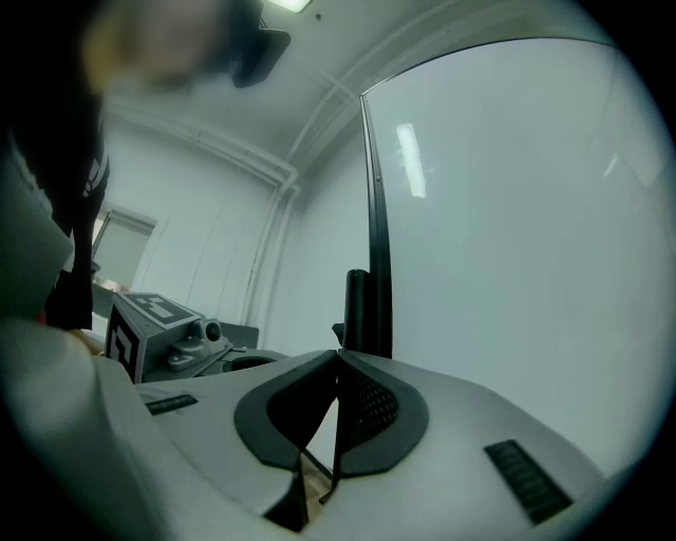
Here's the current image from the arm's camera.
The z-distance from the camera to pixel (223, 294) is 1.2 metres.
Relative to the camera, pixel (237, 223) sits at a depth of 1.3 metres.
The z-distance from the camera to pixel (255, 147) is 1.3 metres.
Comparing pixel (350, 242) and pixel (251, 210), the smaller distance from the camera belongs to pixel (350, 242).
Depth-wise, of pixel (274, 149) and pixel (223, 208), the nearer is pixel (223, 208).
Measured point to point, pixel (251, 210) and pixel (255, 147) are 0.7 metres apart.
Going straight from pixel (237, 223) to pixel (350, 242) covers 1.1 metres.
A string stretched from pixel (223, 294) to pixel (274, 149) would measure 1.8 metres.
